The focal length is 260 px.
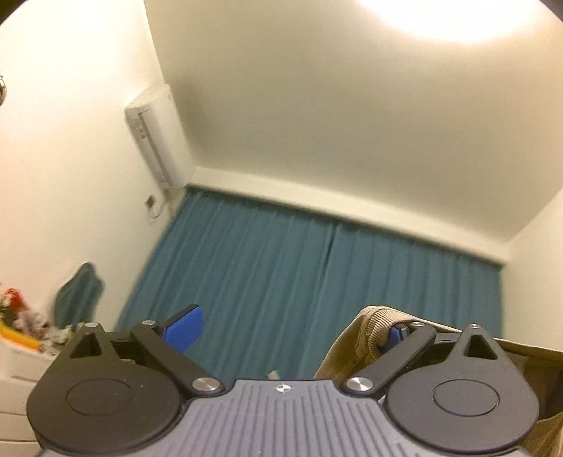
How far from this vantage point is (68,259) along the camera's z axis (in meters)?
1.276

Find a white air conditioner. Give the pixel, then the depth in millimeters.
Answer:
(155,133), 1665 millimeters

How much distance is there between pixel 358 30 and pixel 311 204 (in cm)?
149.0

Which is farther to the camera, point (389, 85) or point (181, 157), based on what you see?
point (181, 157)

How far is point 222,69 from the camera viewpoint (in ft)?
4.844

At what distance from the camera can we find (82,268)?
4.609 feet

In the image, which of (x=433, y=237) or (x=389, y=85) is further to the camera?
(x=433, y=237)

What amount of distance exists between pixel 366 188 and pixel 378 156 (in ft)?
1.242

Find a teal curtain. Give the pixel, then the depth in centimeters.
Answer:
(299, 277), 206.1 centimeters

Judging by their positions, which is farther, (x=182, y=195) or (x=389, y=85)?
(x=182, y=195)

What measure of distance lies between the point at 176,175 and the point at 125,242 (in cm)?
71.4

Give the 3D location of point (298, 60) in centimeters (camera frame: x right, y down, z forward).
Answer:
(9.4, -115.5, 132.2)

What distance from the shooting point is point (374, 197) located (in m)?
2.185

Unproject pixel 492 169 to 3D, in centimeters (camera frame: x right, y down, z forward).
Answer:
(159.5, -59.3, 145.7)

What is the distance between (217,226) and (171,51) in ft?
5.199

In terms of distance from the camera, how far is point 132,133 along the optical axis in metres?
1.615

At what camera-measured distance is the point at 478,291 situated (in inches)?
73.37

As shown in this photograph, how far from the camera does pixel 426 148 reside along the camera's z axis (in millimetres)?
1592

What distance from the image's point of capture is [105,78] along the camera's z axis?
1.136 metres
